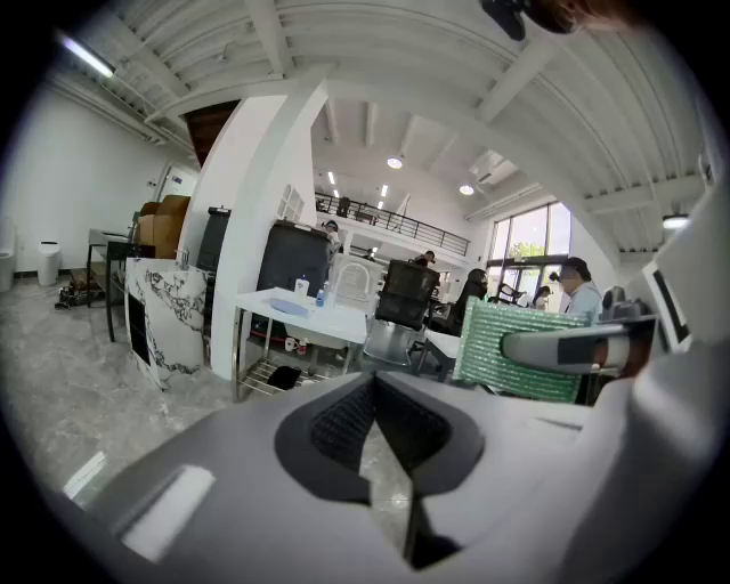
[request] I need the actual distance from the surface at (389, 327) to the surface at (227, 379), not the on-screen one. Use m. Digits only.
[reply] 2.33
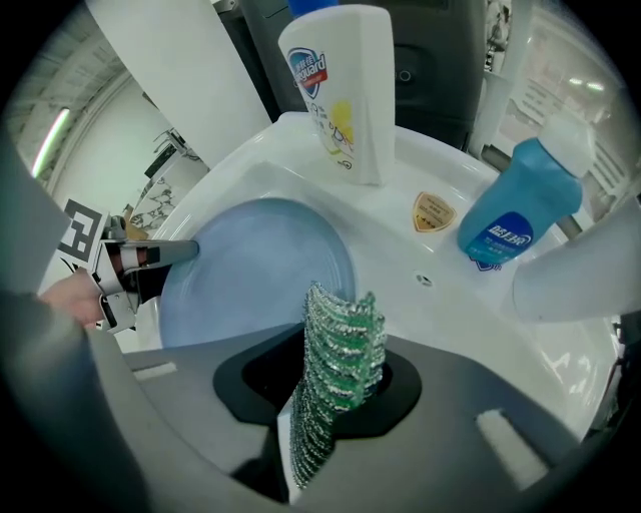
[request] I need the actual distance from the surface at (301, 128) to the surface at (328, 113), not the on-screen one. Use m. Digits only.
[reply] 0.17
